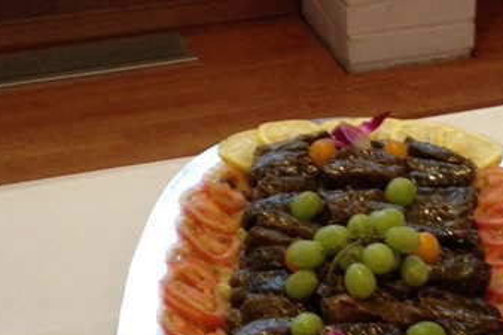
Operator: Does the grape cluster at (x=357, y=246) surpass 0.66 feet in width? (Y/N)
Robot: N.
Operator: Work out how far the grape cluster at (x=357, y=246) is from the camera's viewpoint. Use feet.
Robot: About 4 feet.
